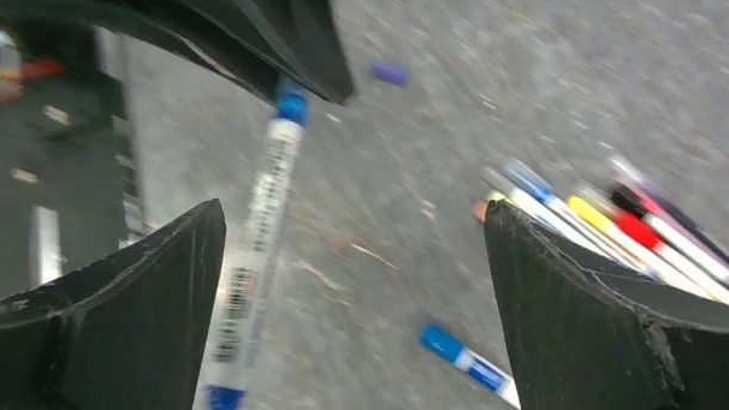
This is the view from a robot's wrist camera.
[request] Determine if the end effector, advanced 20 mm along its pointing direction, would still be short of the pen near (439, 342).
A: No
B: Yes
[reply] B
[request] The pen near (439, 342) sideways from the fingers: how far?
A: right by 55 mm
B: left by 55 mm
[reply] A
[request] is the blue cap near (223, 397) left of the jaws
A: No
B: Yes
[reply] B
